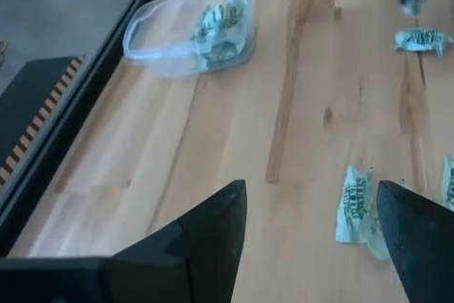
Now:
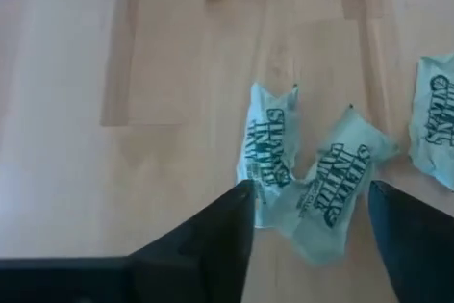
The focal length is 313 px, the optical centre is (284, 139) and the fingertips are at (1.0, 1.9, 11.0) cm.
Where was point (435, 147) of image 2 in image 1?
[452, 206]
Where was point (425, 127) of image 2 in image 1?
[446, 195]
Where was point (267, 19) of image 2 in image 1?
[357, 132]
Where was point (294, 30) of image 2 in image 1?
[372, 138]
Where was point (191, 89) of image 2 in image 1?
[314, 167]
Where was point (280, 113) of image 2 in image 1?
[363, 180]
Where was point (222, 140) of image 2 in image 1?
[330, 195]
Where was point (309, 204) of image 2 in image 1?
[377, 229]
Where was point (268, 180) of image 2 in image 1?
[355, 216]
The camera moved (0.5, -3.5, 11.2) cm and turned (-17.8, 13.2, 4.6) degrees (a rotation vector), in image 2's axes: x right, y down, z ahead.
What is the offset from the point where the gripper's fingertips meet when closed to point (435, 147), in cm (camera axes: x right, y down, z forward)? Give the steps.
Match in image 1: (452, 206)
Lens distortion: small
With the camera's turn undone = (452, 206) rotated by (17.8, -13.2, -4.6) degrees = (367, 96)
Parallax in x = 367 − 435 = -68 px
Pixels from centre = 367 − 284 = 83 px
Depth = (focal length × move right − pixels from centre × move ahead) / parallax = (313 × 0.5 − 83 × 11.2) / (-68) = (156.5 − 929.6) / (-68) = -773.1 / (-68) = 11.4 cm
Right of the camera = (x − centre x) × depth / focal length = (435 − 284) × 11.4 / 313 = 5.5 cm
Down from the camera = (y − centre y) × depth / focal length = (147 − 139) × 11.4 / 313 = 0.3 cm
From the fingertips = (right, down, depth) − fingertips = (5.5, 0.3, 11.4) − (1.0, 1.9, 11.0) = (4.5, -1.6, 0.4) cm
Would the fingertips close on that exact spot? maybe
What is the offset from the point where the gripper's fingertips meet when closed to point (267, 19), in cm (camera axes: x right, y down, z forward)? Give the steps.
Match in image 1: (357, 132)
Lens distortion: small, but the point shifts too little to triangulate reliably
Estimated depth ≈ 14.3 cm
Right of the camera = (x − centre x) × depth / focal length = (267 − 284) × 14.3 / 313 = -0.8 cm
Down from the camera = (y − centre y) × depth / focal length = (19 − 139) × 14.3 / 313 = -5.5 cm
From the fingertips = (right, down, depth) − fingertips = (-0.8, -5.5, 14.3) − (1.0, 1.9, 11.0) = (-1.8, -7.4, 3.3) cm
Would the fingertips close on that exact spot? no
